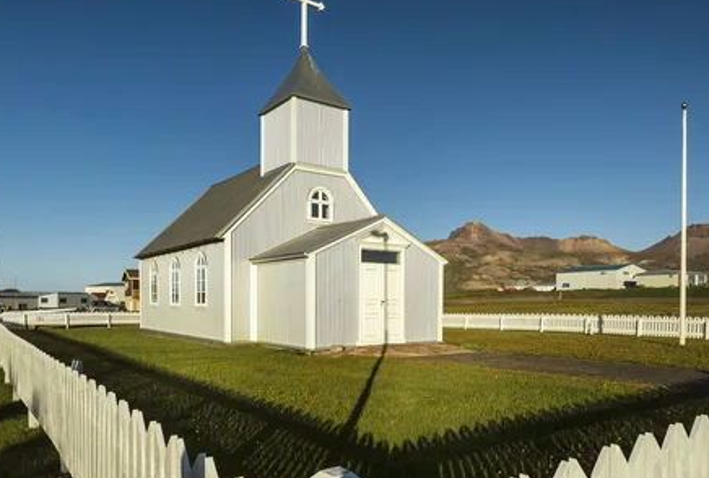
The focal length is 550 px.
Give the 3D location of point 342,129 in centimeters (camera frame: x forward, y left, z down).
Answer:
(2147, 47, -427)

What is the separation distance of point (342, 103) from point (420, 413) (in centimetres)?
1550

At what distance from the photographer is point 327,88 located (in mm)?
21160

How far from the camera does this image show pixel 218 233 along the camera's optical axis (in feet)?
60.2

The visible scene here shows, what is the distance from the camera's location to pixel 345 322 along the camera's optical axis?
16.6 meters

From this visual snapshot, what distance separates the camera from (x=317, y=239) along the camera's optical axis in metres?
17.6

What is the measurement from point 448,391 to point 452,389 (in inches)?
7.8

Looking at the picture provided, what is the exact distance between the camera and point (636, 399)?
8.93 m

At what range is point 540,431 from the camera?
6800mm

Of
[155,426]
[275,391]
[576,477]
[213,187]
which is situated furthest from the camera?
[213,187]

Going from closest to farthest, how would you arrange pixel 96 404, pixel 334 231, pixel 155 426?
1. pixel 155 426
2. pixel 96 404
3. pixel 334 231

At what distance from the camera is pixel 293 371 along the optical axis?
12.2 m

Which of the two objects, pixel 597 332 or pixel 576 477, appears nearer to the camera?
pixel 576 477

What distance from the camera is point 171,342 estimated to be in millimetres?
20383

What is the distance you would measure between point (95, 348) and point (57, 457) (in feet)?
42.9

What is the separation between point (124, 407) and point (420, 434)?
402cm

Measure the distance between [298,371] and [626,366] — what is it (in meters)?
7.61

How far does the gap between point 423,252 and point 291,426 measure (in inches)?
460

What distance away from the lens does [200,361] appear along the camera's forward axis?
1391 cm

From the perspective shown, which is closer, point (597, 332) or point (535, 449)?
point (535, 449)

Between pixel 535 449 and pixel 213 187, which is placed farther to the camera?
pixel 213 187

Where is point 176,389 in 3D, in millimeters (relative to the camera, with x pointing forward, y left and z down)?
(10102, 3211, 2709)

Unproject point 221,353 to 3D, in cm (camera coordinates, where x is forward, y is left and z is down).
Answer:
(1589, 377, 325)
